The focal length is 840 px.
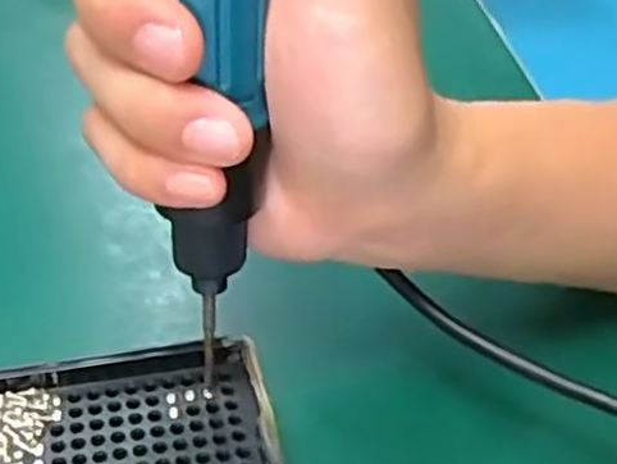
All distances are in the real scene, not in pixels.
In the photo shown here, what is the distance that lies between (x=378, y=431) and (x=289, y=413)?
0.094ft

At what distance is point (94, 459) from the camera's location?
0.242 meters

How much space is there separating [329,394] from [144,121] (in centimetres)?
12.6

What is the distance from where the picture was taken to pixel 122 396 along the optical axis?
0.260 metres

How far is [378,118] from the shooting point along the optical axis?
200 millimetres

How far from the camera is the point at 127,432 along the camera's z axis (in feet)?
0.821

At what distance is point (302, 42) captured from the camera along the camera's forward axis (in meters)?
0.196

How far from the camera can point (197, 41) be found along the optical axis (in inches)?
7.36

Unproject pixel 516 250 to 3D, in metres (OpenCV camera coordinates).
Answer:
(0.061, 0.006, 0.260)

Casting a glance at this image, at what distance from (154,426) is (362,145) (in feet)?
0.365

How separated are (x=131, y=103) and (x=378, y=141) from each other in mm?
59

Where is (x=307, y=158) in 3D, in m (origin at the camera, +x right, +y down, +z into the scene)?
(-0.001, -0.018, 0.212)

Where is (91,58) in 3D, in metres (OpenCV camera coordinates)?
(-0.051, -0.041, 0.195)

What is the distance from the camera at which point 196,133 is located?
19.4 centimetres

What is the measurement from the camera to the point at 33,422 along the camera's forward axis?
0.813 ft

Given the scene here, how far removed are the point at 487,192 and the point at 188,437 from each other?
0.112 m

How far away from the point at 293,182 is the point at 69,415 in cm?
10.4

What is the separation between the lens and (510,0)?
221.5 cm
